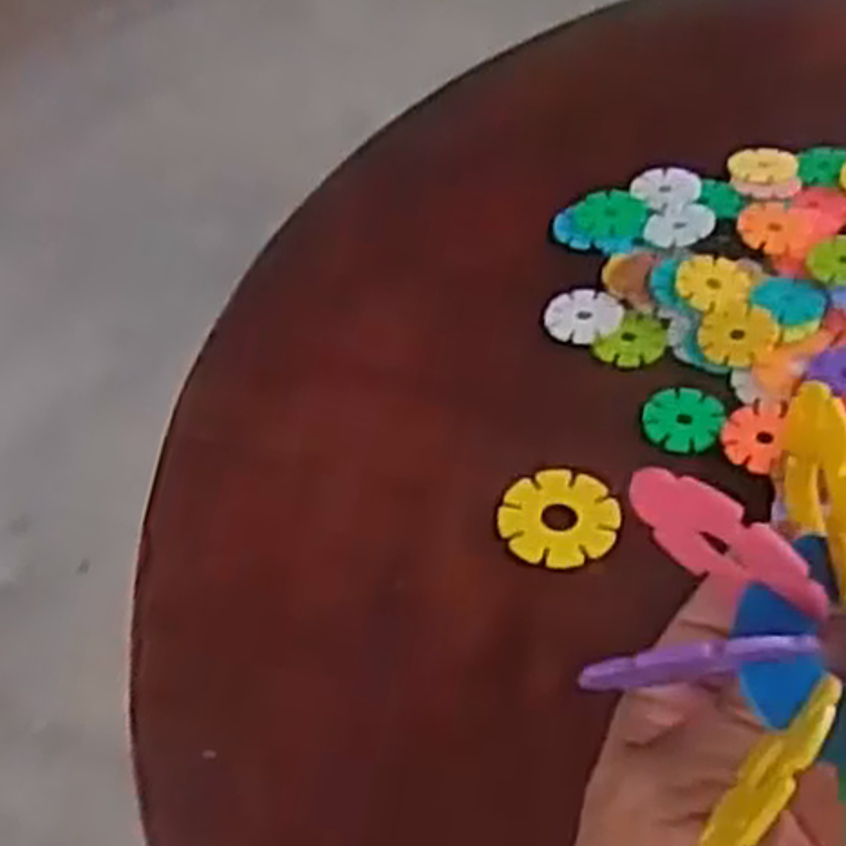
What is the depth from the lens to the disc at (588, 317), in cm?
56.5
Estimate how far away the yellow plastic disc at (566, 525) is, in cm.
49.3
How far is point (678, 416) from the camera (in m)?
0.522
